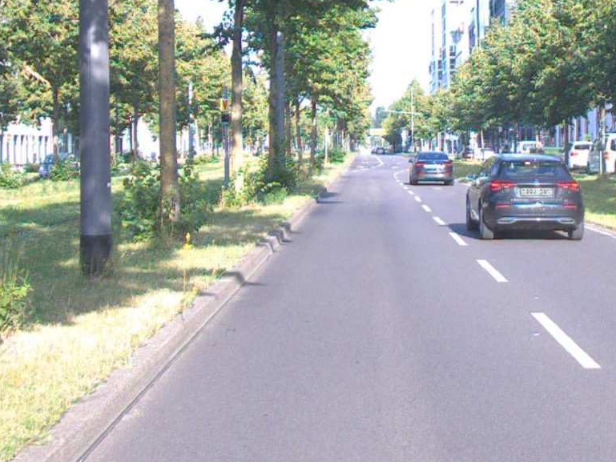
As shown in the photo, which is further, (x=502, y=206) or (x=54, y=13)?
(x=54, y=13)

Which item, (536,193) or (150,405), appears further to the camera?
(536,193)

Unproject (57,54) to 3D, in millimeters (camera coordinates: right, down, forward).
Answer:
(-10699, -7178, 55702)

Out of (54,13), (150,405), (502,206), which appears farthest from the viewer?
(54,13)

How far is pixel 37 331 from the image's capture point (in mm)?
9763

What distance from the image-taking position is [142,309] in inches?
435

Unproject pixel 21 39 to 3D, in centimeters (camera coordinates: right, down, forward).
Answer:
(-1054, -673, 4812)

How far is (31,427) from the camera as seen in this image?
6.41 metres

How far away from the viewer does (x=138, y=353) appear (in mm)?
8755

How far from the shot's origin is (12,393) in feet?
24.2

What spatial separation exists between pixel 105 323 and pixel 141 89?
68168mm

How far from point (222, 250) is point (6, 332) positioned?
26.3 feet

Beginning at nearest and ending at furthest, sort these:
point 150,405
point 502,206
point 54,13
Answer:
point 150,405
point 502,206
point 54,13

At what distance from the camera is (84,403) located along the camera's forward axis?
23.5ft

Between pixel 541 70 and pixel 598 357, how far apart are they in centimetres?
4054

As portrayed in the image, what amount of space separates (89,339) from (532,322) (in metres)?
4.06

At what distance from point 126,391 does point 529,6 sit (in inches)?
2051

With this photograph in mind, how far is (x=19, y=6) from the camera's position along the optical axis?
1863 inches

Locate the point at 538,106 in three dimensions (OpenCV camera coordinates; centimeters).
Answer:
(1042, -538, 5780)

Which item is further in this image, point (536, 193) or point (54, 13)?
point (54, 13)

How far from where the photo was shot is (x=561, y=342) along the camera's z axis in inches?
404

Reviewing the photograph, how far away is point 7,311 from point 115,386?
1677mm

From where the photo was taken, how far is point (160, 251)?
17.8m
